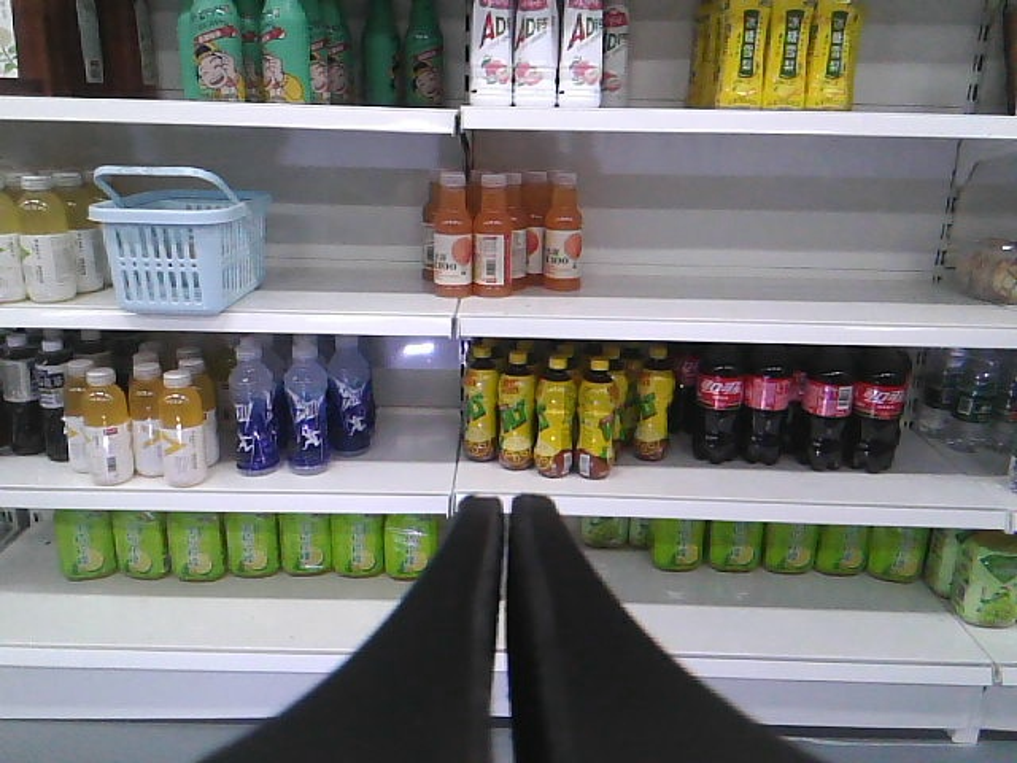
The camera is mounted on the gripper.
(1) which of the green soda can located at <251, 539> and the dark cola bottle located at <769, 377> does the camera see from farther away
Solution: green soda can
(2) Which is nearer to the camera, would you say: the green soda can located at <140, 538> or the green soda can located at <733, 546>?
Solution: green soda can located at <733, 546>
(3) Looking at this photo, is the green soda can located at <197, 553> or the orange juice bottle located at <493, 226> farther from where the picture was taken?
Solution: green soda can
